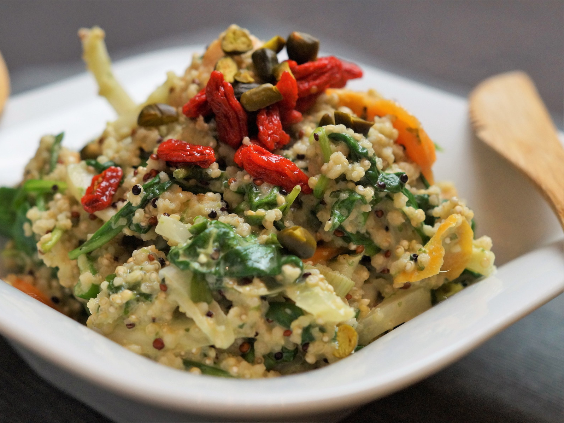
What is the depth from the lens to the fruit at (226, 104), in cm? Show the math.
Edges: (213, 70), (238, 147)
True size across the view ≈ 2.2 cm
Size in the image = √((238 − 213)² + (147 − 70)²) = 81 px
Focal length ≈ 1320 px
Distance = focal length × true size / size in the image = 1320 × 2.2 / 81 = 35.9 cm
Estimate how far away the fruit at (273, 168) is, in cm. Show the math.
Edges: (234, 154), (312, 190)
True size across the view ≈ 2.3 cm
Size in the image = √((312 − 234)² + (190 − 154)²) = 86 px
Distance = focal length × true size / size in the image = 1320 × 2.3 / 86 = 35.3 cm
